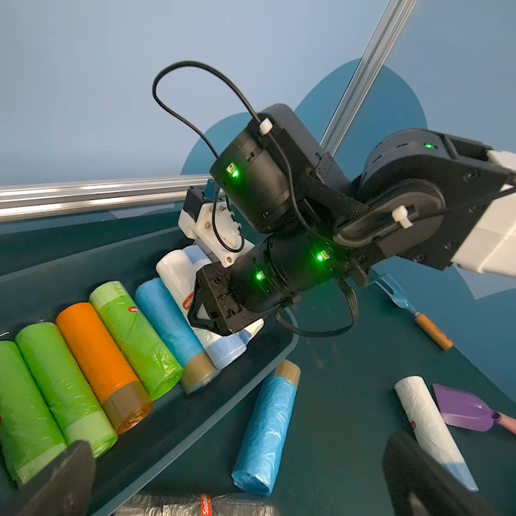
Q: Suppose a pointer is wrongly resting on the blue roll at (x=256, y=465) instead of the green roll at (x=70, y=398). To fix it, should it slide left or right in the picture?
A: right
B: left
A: B
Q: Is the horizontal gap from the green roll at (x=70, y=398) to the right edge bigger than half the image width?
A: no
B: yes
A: B
